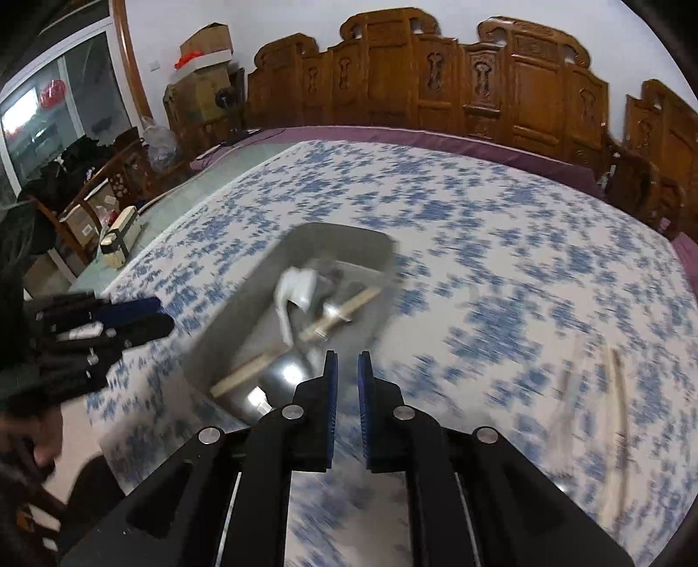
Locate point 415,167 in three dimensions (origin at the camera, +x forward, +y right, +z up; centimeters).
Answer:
(48.0, 13.5, 25.1)

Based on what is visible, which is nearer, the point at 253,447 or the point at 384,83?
the point at 253,447

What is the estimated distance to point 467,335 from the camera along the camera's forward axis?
0.757ft

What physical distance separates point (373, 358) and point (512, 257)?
0.714 ft

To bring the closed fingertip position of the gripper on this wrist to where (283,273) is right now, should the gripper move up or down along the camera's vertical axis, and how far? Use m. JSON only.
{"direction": "up", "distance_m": 0.060}

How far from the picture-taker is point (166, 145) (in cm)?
128.9

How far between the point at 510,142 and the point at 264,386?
1227mm

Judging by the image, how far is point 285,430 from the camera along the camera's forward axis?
0.070 m

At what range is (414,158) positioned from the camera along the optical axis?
0.513 metres

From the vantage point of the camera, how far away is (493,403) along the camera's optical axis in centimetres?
18.5

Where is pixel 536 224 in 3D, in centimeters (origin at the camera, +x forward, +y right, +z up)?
(32.6, 28.8, 10.6)

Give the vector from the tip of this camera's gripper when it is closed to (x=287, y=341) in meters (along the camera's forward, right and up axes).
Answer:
(0.108, -0.055, -0.006)

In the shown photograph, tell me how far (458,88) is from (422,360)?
1.217 meters

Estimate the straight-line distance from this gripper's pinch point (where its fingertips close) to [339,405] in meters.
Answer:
0.095

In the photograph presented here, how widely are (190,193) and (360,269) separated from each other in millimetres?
589

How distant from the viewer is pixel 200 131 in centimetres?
131.0

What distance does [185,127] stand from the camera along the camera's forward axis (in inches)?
50.14

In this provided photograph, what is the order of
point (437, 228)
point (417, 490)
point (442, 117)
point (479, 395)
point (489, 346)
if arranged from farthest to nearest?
1. point (442, 117)
2. point (437, 228)
3. point (489, 346)
4. point (479, 395)
5. point (417, 490)

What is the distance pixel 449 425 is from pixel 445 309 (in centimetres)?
11.4

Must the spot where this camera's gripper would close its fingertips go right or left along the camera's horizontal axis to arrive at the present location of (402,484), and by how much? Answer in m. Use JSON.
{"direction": "right", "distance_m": 0.039}

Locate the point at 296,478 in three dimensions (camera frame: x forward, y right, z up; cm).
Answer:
(16.7, -3.9, -14.1)

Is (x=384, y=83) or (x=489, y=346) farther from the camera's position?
(x=384, y=83)

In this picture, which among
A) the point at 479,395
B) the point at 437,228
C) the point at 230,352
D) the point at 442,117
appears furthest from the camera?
the point at 442,117

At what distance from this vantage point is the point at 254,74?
1298 mm

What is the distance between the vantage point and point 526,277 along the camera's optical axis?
0.867ft

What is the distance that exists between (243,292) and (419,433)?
0.215 meters
